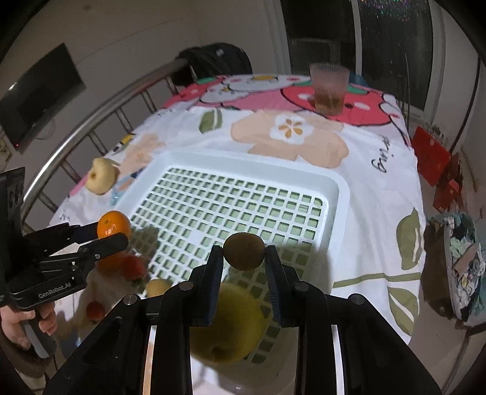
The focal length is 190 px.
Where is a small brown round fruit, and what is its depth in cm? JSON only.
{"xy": [243, 250], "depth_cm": 11.5}
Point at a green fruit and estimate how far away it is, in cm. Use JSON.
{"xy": [235, 332], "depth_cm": 9.5}
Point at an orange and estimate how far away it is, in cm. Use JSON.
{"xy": [114, 222], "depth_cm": 15.8}
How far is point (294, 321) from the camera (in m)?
0.064
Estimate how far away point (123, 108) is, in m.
0.550
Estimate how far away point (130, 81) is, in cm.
102.6
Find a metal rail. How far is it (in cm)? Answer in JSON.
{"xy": [114, 104], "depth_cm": 48.5}
